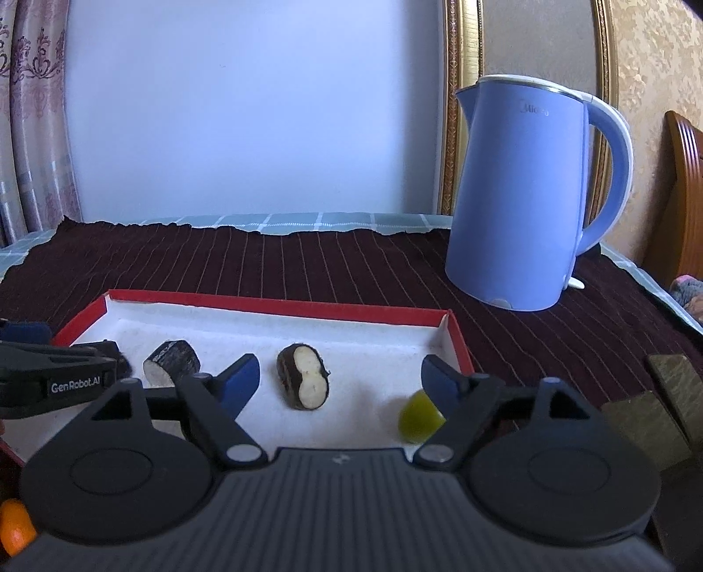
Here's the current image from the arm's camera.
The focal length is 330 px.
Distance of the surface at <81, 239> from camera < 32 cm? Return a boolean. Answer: False
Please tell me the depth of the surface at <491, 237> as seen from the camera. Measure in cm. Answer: I'd say 29.5 cm.
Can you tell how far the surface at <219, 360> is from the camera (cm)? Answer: The depth is 23.6 cm.
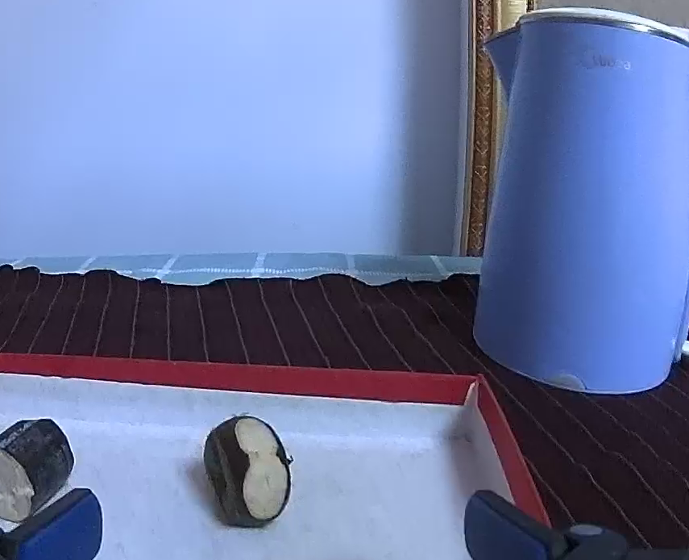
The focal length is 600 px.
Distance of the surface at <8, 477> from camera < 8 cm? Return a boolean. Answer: False
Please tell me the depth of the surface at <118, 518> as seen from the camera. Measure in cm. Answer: I'd say 21.4 cm.
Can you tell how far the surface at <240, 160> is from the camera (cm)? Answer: The depth is 81.5 cm.
